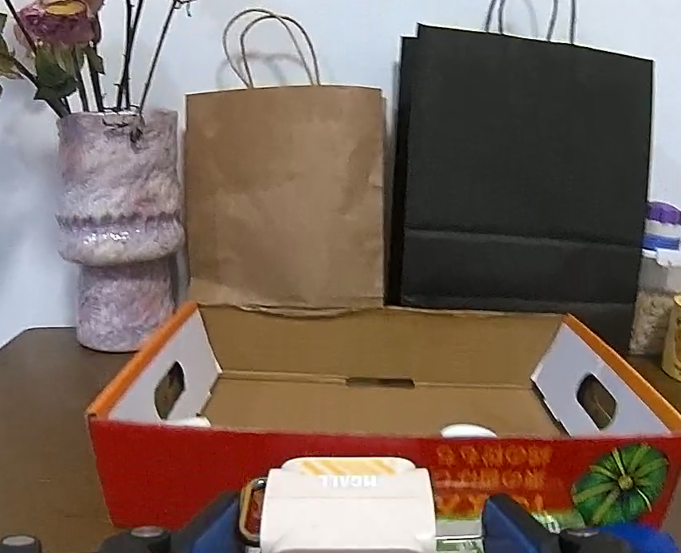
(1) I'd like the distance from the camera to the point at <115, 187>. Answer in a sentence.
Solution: It's 53.0 centimetres away.
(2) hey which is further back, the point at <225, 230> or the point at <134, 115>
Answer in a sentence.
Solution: The point at <225, 230> is the more distant one.
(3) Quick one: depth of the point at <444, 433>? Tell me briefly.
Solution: Estimated at 42.9 centimetres.
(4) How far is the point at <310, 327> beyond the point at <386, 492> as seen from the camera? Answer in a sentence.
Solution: The point at <310, 327> sits 37.0 centimetres further back.
